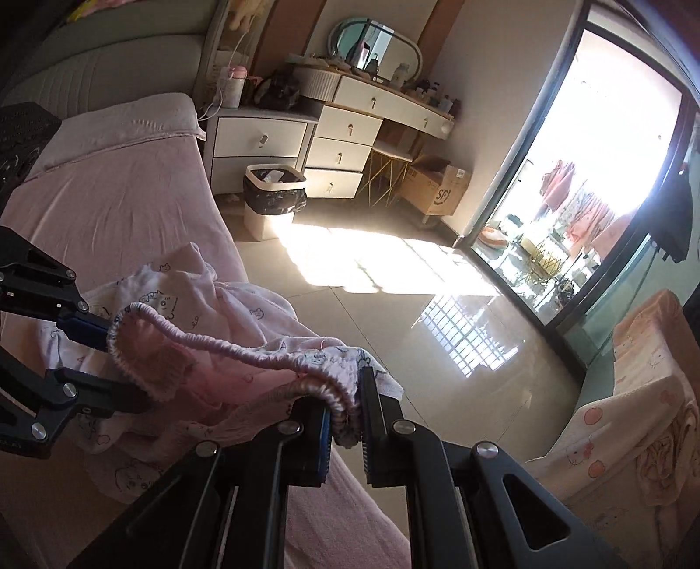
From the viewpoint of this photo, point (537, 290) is 177 centimetres away.
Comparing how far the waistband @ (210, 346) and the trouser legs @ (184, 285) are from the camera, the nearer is the waistband.
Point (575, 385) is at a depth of 114 centimetres.
